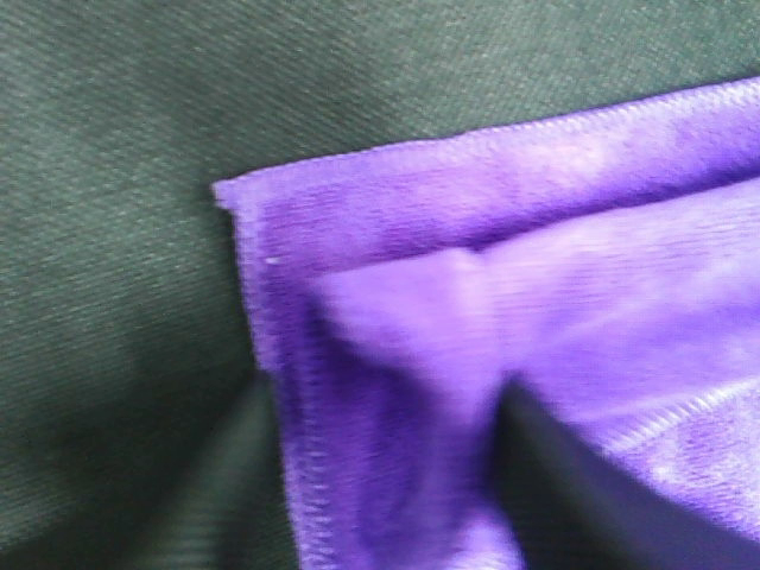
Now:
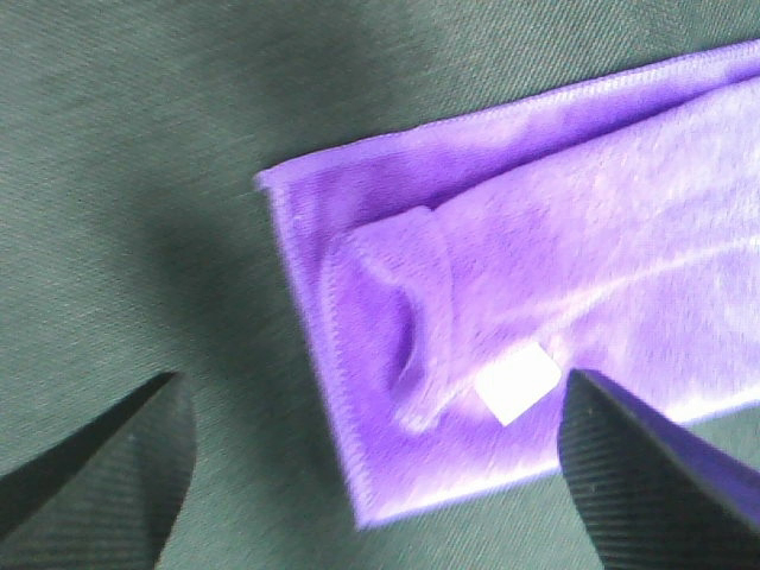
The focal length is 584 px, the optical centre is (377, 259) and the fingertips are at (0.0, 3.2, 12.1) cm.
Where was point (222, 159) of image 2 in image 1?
[155, 162]
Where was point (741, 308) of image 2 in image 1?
out of view
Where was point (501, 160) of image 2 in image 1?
[587, 193]
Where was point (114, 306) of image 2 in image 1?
out of view
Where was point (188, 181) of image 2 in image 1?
[97, 192]
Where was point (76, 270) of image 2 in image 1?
out of view
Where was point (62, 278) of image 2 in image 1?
out of view
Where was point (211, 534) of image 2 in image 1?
out of view
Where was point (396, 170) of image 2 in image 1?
[428, 197]
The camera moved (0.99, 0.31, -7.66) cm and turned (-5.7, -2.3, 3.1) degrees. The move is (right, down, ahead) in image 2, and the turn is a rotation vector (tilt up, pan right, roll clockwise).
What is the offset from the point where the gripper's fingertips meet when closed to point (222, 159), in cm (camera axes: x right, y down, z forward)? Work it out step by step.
Match in image 1: (155, 162)
Lens distortion: small
Without the rotation = (155, 162) rotated by (5.7, 2.3, -3.1) degrees = (171, 115)
Disparity in x = 171 - 222 = -51 px
Pixels from centre = 171 - 377 = -206 px
Depth = (focal length * move right - pixels from centre * move ahead) / disparity = (584 * 0.99 - (-206) * (-7.66)) / (-51) = (578.16 - 1577.96) / (-51) = -999.8 / (-51) = 19.6 cm
Right of the camera = (x - centre x) * depth / focal length = (222 - 377) * 19.6 / 584 = -5.2 cm
Down from the camera = (y - centre y) * depth / focal length = (159 - 259) * 19.6 / 584 = -3.4 cm
From the fingertips = (right, down, depth) - fingertips = (-5.2, -3.4, 19.6) - (0.0, 3.2, 12.1) = (-5.2, -6.6, 7.5) cm
Would the fingertips close on that exact spot? no
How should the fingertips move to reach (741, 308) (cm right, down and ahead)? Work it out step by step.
Match in image 1: out of view, so can't triangulate
Depth by eye: about 23.7 cm
Right of the camera: about 14.6 cm
Down from the camera: about 2.0 cm
From the fingertips = (right, down, depth) - fingertips = (14.6, 2.0, 23.7) - (0.0, 3.2, 12.1) = (14.6, -1.2, 11.6) cm
Would the fingertips close on that exact spot? no
